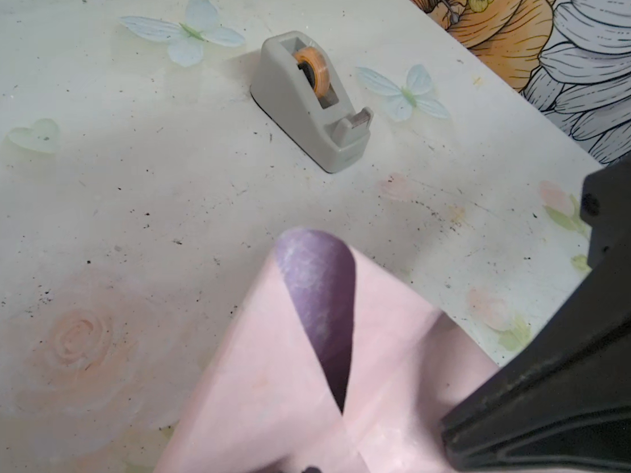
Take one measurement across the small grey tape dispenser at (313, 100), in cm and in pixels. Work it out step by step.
Real span ≈ 12.1 cm
Edges: (262, 48), (364, 152)
Span in pixels = √((364 - 262)² + (152 - 48)²) = 146 px
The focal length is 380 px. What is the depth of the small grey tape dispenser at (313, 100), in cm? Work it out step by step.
Depth = focal length × real span / span in pixels = 380 × 12.1 / 146 = 31.5 cm
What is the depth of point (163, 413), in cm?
22.5
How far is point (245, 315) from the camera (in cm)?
9.7
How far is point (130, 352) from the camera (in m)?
0.236
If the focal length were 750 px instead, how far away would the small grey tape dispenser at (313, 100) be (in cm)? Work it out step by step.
Depth = focal length × real span / span in pixels = 750 × 12.1 / 146 = 62.2 cm
